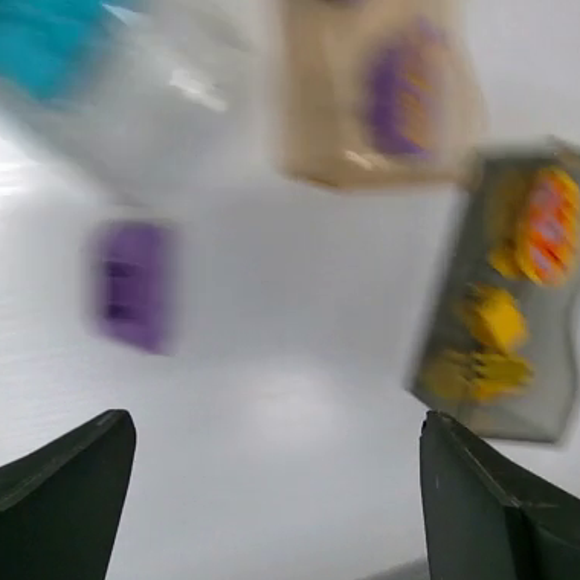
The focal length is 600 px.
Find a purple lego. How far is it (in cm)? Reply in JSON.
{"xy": [135, 254], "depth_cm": 30.6}
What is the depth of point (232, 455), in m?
0.359
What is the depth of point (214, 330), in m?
0.332
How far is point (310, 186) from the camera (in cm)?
32.7
